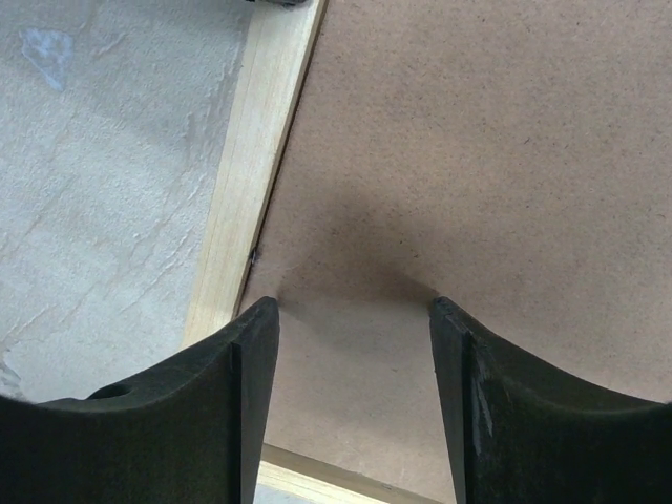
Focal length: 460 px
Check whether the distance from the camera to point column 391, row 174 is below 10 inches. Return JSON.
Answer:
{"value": true}
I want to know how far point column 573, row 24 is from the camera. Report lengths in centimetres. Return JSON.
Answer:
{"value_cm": 11.2}
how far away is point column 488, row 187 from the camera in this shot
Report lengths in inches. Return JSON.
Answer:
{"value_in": 5.3}
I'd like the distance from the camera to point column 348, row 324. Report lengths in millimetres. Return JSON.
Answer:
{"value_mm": 163}
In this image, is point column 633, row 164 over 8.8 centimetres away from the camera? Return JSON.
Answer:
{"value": true}
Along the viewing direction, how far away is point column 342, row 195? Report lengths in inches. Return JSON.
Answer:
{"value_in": 5.6}
